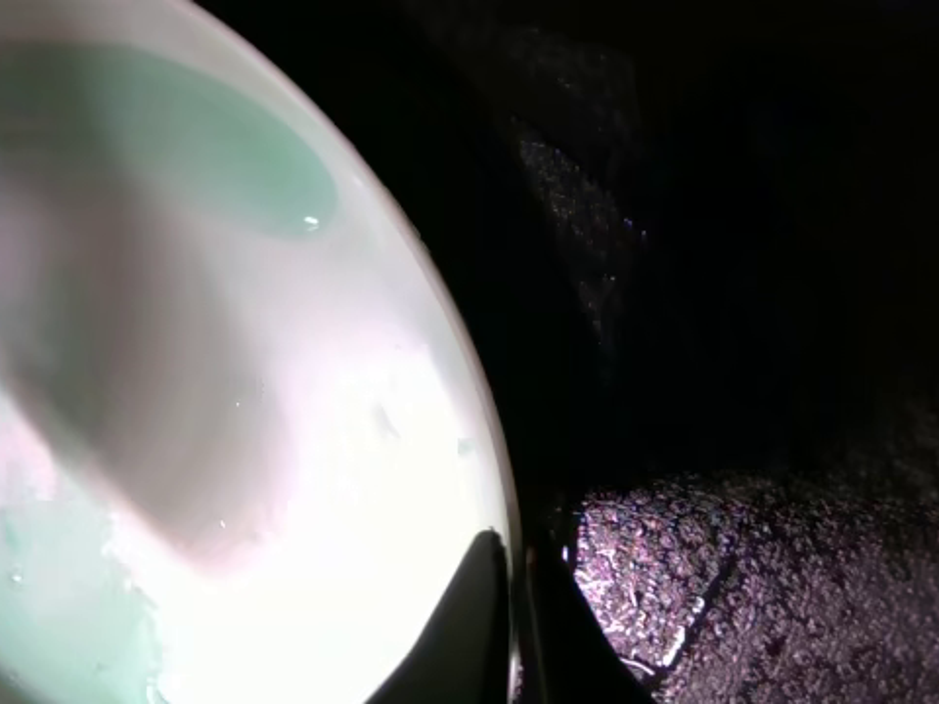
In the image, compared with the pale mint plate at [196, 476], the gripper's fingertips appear lower.
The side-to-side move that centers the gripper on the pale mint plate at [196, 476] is 0.061m to the left.
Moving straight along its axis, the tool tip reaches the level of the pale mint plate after 0.032m.
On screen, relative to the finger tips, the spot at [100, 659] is lower.
